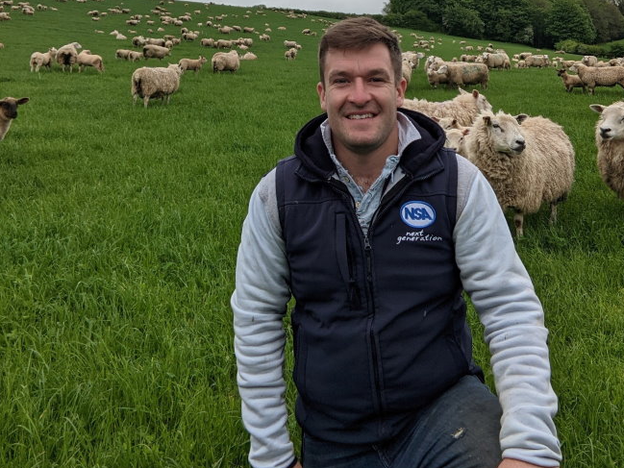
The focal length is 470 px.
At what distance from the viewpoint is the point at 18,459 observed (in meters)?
2.20

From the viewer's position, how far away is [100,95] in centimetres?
1412

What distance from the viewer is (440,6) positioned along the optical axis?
222ft

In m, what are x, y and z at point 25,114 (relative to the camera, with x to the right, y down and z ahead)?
(-6.48, -2.71, 10.96)

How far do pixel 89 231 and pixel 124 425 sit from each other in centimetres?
281

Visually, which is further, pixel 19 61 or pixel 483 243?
pixel 19 61

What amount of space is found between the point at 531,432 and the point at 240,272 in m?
1.08

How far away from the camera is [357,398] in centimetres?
163

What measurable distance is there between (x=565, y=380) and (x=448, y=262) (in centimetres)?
168

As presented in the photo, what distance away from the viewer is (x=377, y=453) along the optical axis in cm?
169

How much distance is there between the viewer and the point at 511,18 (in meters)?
64.3

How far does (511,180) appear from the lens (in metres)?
5.33

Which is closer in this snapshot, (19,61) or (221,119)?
(221,119)

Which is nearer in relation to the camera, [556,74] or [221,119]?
[221,119]

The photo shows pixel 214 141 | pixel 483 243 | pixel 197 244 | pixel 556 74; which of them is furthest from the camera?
pixel 556 74

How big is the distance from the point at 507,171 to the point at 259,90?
1250 cm

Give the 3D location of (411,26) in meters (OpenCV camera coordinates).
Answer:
(13.67, -28.38, 62.83)

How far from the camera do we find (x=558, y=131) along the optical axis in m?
6.44

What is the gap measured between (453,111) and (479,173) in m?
8.12

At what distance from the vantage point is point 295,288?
174cm

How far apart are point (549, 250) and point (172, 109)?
1049cm

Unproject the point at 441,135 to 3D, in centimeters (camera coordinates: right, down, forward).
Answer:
(48, -36, 170)

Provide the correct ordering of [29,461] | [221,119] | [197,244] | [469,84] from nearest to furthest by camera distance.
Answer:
[29,461] < [197,244] < [221,119] < [469,84]
